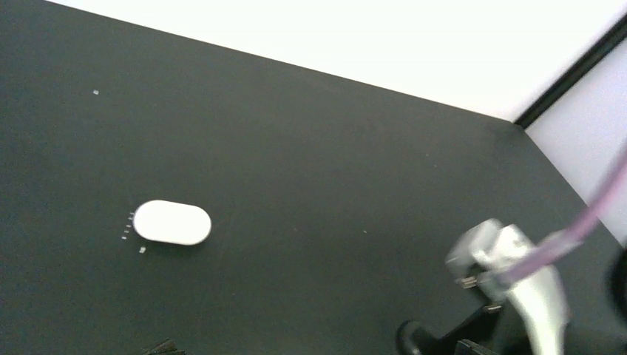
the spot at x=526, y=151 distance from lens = 29 inches
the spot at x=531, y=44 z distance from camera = 27 inches
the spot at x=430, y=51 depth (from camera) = 26 inches
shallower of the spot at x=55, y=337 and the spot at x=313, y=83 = the spot at x=55, y=337
